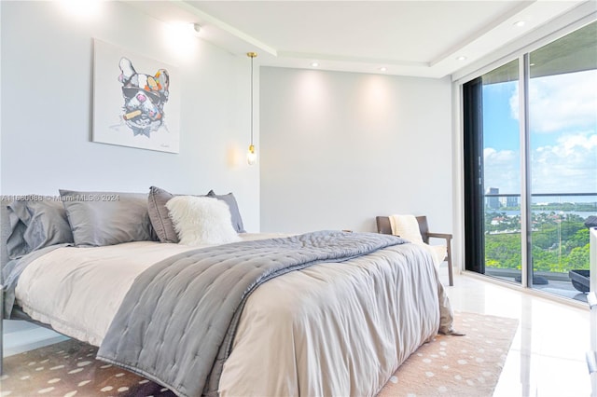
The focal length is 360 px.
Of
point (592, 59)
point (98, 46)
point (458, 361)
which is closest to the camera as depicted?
point (458, 361)

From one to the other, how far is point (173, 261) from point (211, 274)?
0.29 m

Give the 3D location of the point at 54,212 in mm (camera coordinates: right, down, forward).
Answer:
(-1565, 93, 2314)

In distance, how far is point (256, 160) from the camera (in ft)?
14.3

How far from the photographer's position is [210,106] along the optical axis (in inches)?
148

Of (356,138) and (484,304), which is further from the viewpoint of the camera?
(356,138)

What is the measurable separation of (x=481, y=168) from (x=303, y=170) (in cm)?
232

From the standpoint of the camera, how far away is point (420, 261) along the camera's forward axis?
2350 millimetres

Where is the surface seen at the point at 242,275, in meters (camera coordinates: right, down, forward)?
(-0.21, 0.28, 1.31)

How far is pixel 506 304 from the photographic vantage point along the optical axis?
345cm

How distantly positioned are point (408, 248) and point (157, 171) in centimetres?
222

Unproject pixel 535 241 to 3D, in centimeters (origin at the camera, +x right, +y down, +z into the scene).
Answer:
(254, 46, 386)

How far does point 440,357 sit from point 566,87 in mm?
3067

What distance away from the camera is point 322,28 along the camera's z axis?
3.64 meters

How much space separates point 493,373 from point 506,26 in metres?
3.16

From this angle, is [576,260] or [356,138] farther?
[356,138]

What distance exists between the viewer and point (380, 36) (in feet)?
12.6

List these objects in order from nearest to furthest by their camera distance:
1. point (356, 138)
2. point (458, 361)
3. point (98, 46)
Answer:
point (458, 361), point (98, 46), point (356, 138)

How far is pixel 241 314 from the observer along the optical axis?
1229 mm

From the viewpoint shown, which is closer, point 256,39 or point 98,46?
point 98,46

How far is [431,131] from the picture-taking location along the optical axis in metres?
4.98

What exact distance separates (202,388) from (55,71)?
2456 millimetres

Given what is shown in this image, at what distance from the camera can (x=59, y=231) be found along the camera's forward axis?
7.45 ft
